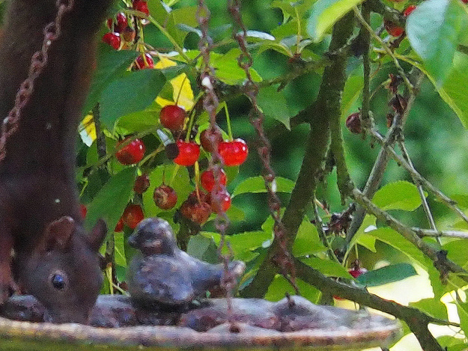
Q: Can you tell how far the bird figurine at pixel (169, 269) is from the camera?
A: 999 millimeters
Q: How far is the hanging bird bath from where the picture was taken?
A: 826 millimeters
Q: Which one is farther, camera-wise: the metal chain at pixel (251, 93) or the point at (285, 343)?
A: the metal chain at pixel (251, 93)
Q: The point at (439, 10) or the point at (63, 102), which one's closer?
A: the point at (439, 10)
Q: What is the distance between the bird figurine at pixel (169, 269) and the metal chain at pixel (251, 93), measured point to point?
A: 117 millimeters
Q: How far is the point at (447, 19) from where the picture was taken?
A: 805 millimeters
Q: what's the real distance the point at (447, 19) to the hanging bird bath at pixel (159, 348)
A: 216 millimeters
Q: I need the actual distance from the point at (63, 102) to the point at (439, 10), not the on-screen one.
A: 354 millimeters
